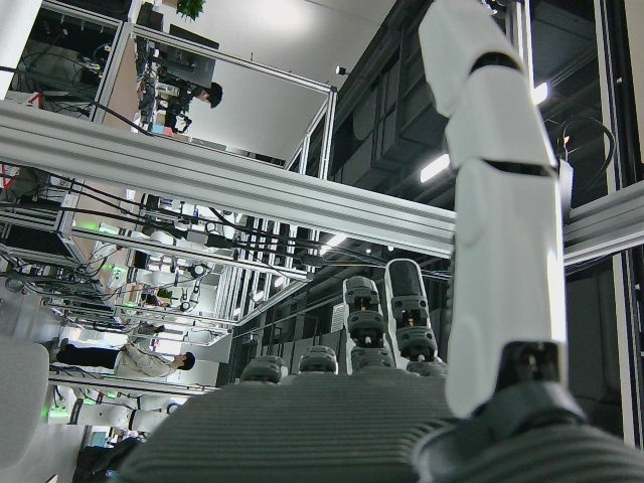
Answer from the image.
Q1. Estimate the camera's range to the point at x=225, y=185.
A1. around 21.5 inches

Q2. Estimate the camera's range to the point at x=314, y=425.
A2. around 4.4 inches

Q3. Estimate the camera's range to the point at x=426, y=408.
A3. around 4.7 inches

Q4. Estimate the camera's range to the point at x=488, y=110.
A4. around 5.0 inches

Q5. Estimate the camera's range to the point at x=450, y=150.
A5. around 5.4 inches

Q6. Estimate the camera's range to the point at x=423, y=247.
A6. around 24.4 inches

